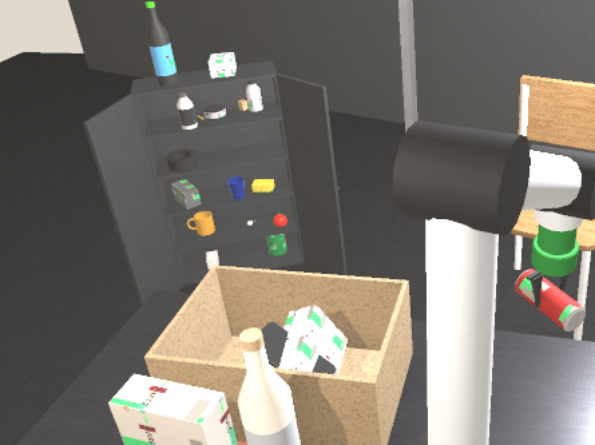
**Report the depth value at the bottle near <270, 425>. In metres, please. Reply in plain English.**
Its depth is about 0.97 m.

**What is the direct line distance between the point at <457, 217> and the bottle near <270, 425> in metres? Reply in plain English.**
I'd say 0.46 m.

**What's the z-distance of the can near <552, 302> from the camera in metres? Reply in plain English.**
Roughly 1.18 m.

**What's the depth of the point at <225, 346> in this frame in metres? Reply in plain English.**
I'd estimate 1.39 m.

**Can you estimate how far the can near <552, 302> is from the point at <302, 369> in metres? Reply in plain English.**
About 0.46 m apart.

